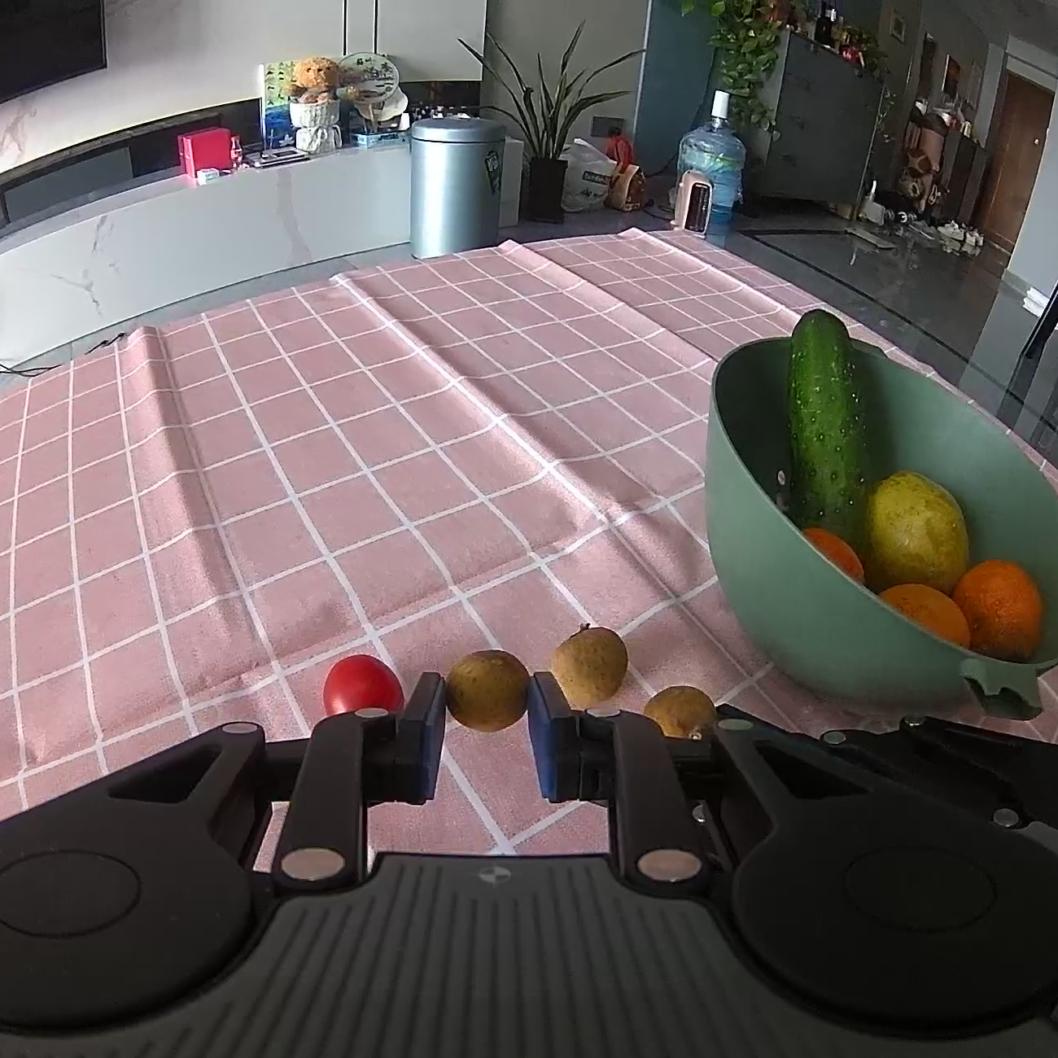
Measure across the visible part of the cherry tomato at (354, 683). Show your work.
Actual span ≈ 2.5 cm
Edge pixels: (323, 686), (399, 681)
Span in pixels = √((399 − 323)² + (686 − 681)²) = 76 px
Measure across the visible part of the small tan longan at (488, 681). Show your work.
Actual span ≈ 2.1 cm
Edge pixels: (488, 650), (488, 732)
Span in pixels = 732 − 650 = 82 px
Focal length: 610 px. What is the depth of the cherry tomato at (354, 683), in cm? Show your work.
Distance from the camera = focal length × actual span ÷ span in pixels = 610 × 2.5 ÷ 76 = 20.1 cm
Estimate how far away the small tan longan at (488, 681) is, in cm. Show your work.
Distance from the camera = focal length × actual span ÷ span in pixels = 610 × 2.1 ÷ 82 = 15.6 cm
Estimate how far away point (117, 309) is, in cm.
125.6
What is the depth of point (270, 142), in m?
1.380
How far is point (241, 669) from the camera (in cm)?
21.1
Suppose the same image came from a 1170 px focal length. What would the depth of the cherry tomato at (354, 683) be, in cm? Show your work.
Distance from the camera = focal length × actual span ÷ span in pixels = 1170 × 2.5 ÷ 76 = 38.5 cm
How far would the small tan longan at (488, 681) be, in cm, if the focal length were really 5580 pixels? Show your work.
Distance from the camera = focal length × actual span ÷ span in pixels = 5580 × 2.1 ÷ 82 = 142.9 cm
